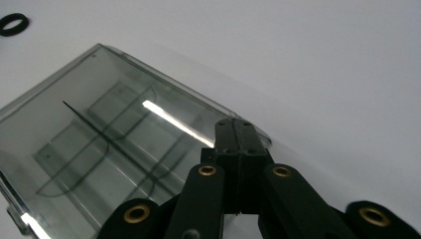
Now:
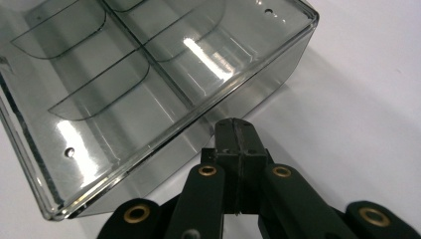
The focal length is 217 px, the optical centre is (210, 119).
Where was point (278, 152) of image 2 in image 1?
[142, 141]
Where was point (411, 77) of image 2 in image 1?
[213, 83]
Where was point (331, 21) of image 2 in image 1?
[172, 63]
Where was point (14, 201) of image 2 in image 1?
out of view
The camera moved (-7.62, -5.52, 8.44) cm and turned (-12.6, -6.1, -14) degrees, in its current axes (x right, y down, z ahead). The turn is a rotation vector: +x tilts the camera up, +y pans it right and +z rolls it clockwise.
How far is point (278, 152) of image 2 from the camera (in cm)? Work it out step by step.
In image 1: (142, 141)
Lens distortion: small
With the camera's turn undone = (142, 141) rotated by (12.6, 6.1, 14) degrees = (169, 79)
Disparity in x = 169 - 278 = -109 px
Pixels from centre = 169 - 210 = -41 px
Depth = (focal length * move right - pixels from centre * move ahead) / disparity = (217 * (-7.62) - (-41) * 8.44) / (-109) = (-1653.54 - (-346.04)) / (-109) = -1307.5 / (-109) = 12.0 cm
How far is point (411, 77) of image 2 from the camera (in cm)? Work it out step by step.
In image 1: (213, 83)
Lens distortion: small
With the camera's turn undone = (213, 83) rotated by (12.6, 6.1, 14) degrees = (252, 36)
Disparity in x = 252 - 411 = -159 px
Pixels from centre = 252 - 210 = 42 px
Depth = (focal length * move right - pixels from centre * move ahead) / disparity = (217 * (-7.62) - 42 * 8.44) / (-159) = (-1653.54 - 354.48) / (-159) = -2008.02 / (-159) = 12.6 cm
